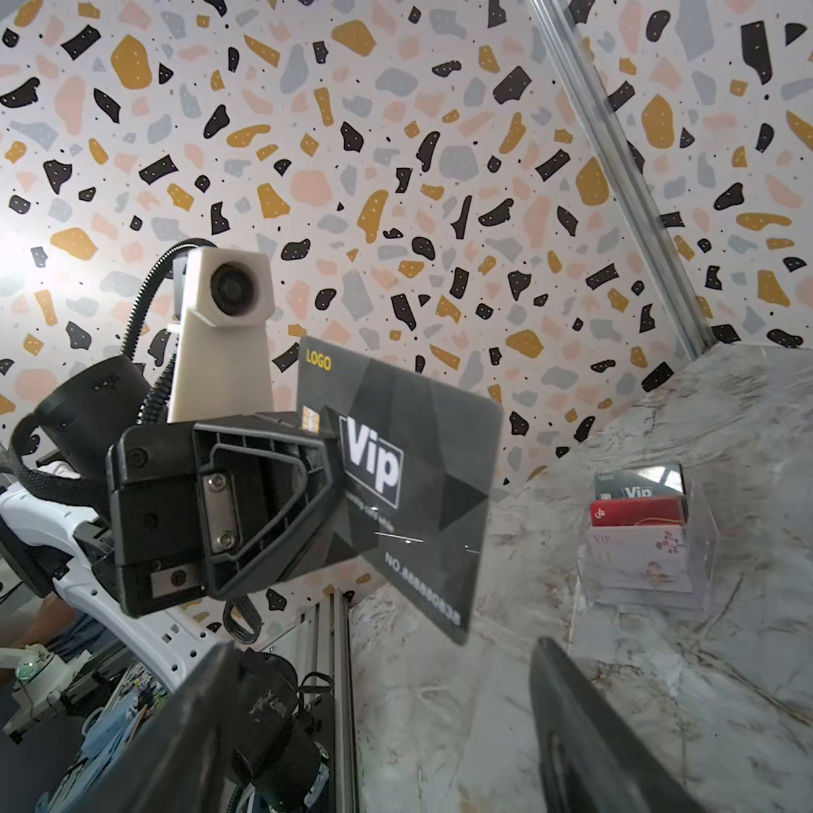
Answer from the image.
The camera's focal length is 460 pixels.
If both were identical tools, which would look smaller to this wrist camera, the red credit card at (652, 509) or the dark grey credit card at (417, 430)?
the red credit card
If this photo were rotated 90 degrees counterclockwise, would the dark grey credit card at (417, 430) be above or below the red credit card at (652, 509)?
below
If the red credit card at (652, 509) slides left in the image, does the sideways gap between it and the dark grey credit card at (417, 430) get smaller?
yes
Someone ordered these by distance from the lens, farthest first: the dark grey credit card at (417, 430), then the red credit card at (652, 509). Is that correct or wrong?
wrong
